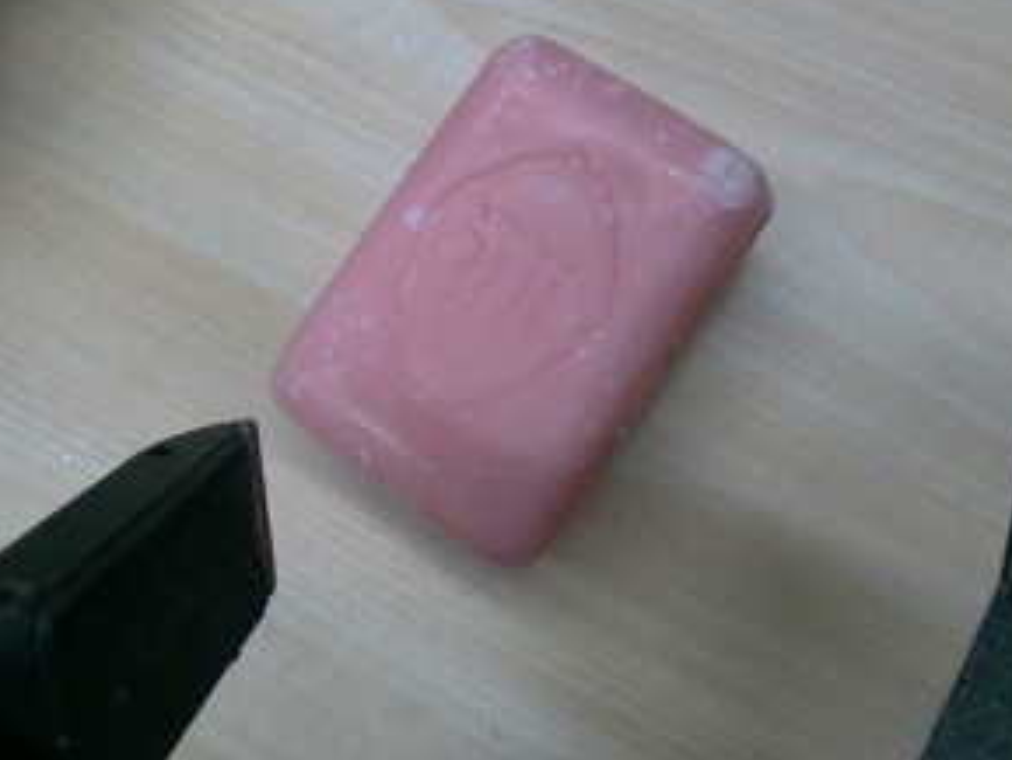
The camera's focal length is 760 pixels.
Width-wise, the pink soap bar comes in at 2.0 inches.
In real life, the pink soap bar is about 2.8 inches long.
